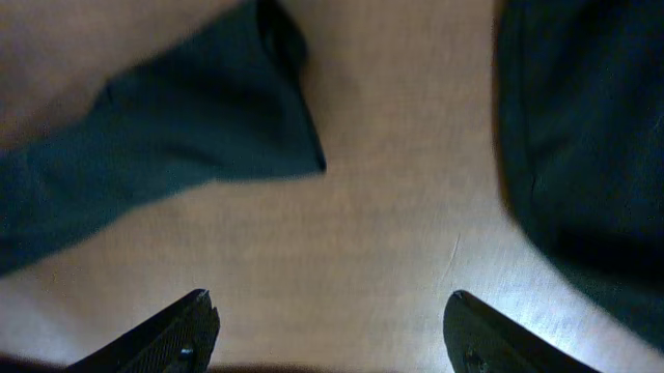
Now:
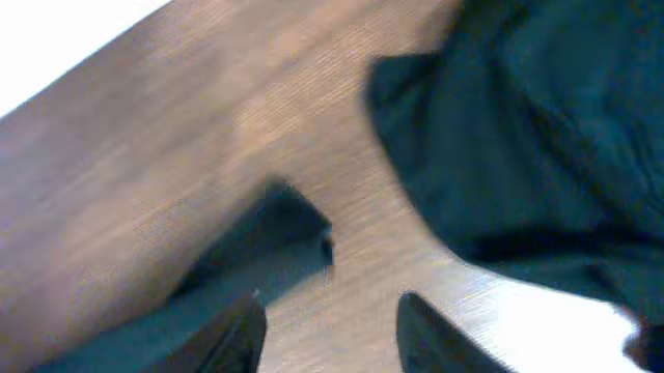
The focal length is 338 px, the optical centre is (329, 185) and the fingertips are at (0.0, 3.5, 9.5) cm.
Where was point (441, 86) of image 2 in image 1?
out of view
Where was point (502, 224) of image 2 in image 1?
[612, 223]
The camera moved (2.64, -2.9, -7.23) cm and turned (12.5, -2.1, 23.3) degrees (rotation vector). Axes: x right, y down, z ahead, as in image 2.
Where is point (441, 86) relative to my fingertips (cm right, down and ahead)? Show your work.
Match in image 1: out of view, so can't triangulate
Depth ≈ 23.1 cm
Right of the camera = (x − centre x) × depth / focal length = (441 − 329) × 23.1 / 338 = 7.7 cm
Down from the camera = (y − centre y) × depth / focal length = (86 − 185) × 23.1 / 338 = -6.8 cm
Offset = (right, down, depth) − fingertips = (7.7, -6.8, 23.1) − (0.0, 3.5, 9.5) = (7.7, -10.3, 13.6) cm
Between the fingers? no
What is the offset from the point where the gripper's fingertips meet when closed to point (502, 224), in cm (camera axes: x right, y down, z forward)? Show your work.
Match in image 1: (612, 223)
Lens distortion: small
Without the rotation = (612, 223) rotated by (-12.5, 2.1, -23.3) degrees = (643, 175)
Disparity in x = 643 − 502 = 141 px
Pixels from centre = 643 − 329 = 314 px
Depth = (focal length × move right − pixels from centre × move ahead) / disparity = (338 × 2.64 − 314 × (-7.23)) / 141 = (892.32 − (-2270.22)) / 141 = 3162.54 / 141 = 22.4 cm
Right of the camera = (x − centre x) × depth / focal length = (502 − 329) × 22.4 / 338 = 11.5 cm
Down from the camera = (y − centre y) × depth / focal length = (224 − 185) × 22.4 / 338 = 2.6 cm
Offset = (right, down, depth) − fingertips = (11.5, 2.6, 22.4) − (0.0, 3.5, 9.5) = (11.5, -0.9, 12.9) cm
Between the fingers? no
